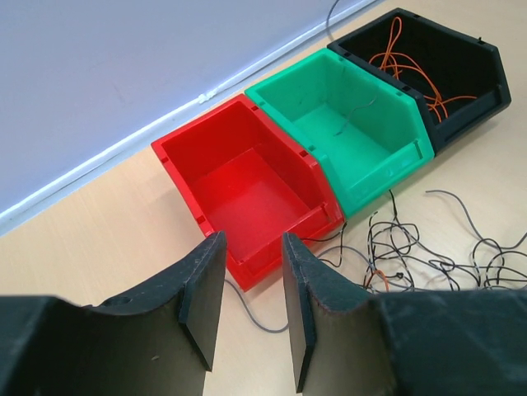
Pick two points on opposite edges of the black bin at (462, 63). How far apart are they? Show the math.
Physical size ≈ 18.0 cm
Edges: (380, 16), (485, 119)
Size in the image = sqrt((485 - 380)^2 + (119 - 16)^2) = 147 px
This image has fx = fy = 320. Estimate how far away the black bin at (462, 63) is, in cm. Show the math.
Distance from the camera = focal length * physical size / size in the image = 320 * 18.0 / 147 = 39.2 cm
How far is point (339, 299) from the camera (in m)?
0.073
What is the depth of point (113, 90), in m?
0.430
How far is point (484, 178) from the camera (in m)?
0.344
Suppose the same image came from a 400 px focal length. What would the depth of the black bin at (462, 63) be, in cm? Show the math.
Distance from the camera = focal length * physical size / size in the image = 400 * 18.0 / 147 = 49.0 cm
